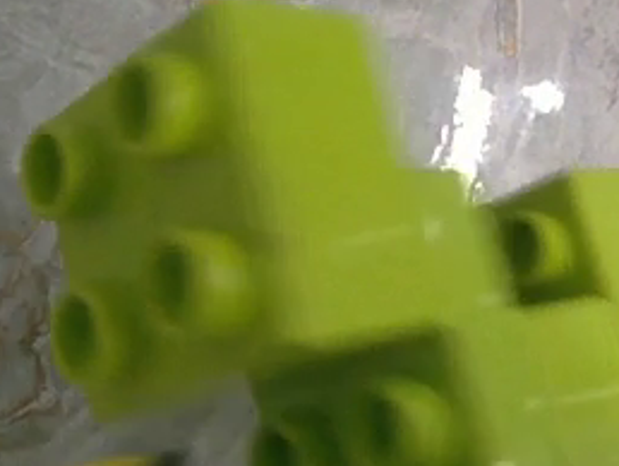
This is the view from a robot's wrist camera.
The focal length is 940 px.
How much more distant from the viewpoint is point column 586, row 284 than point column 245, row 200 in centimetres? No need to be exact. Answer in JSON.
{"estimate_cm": 3}
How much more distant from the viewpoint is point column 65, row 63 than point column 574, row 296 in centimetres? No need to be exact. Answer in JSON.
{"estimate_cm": 3}
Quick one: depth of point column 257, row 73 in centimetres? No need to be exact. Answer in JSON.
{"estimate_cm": 8}
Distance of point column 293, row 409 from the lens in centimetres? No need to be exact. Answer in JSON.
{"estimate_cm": 10}
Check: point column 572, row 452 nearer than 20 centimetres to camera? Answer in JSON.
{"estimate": true}
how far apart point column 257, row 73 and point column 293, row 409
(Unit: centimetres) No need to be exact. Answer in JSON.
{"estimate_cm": 4}
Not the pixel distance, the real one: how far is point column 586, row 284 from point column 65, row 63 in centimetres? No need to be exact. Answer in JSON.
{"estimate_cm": 8}
